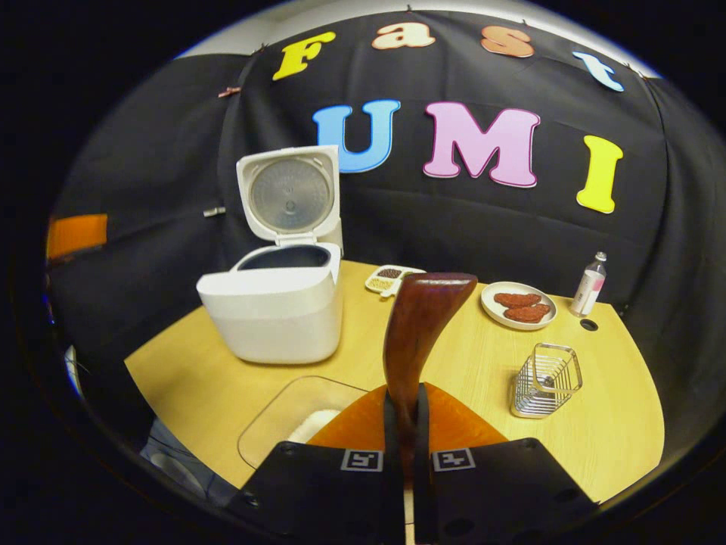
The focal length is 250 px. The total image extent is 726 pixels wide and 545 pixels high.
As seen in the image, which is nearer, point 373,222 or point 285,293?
point 285,293

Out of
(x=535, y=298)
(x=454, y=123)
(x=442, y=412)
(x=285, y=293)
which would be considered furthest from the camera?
(x=454, y=123)

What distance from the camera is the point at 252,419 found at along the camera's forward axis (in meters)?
0.28

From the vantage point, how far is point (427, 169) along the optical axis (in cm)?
67.8

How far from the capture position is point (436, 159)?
25.65 inches

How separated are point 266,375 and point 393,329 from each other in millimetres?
377

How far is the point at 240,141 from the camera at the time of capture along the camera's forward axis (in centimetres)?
75.4

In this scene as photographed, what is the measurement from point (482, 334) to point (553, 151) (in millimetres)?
652

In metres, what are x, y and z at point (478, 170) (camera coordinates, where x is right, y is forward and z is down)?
(0.334, 0.613, -0.356)

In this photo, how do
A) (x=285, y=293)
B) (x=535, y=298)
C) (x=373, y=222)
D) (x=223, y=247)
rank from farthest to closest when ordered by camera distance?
(x=223, y=247) → (x=373, y=222) → (x=535, y=298) → (x=285, y=293)

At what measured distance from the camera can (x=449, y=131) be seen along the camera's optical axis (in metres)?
0.59

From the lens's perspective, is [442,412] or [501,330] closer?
[442,412]

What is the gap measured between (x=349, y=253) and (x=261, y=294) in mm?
621

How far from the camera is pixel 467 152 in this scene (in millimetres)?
602

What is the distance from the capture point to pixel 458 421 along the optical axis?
8.2cm

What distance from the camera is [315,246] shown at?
525 millimetres

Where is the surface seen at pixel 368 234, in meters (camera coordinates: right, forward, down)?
(0.018, 0.851, -0.153)

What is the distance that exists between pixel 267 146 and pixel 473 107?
742 millimetres

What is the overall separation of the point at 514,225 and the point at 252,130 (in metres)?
1.05

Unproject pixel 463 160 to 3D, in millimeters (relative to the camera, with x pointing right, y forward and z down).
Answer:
(289, 621, -392)

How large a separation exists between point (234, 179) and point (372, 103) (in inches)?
24.76

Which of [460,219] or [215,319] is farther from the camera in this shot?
[460,219]

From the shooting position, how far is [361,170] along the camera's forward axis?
0.76 meters
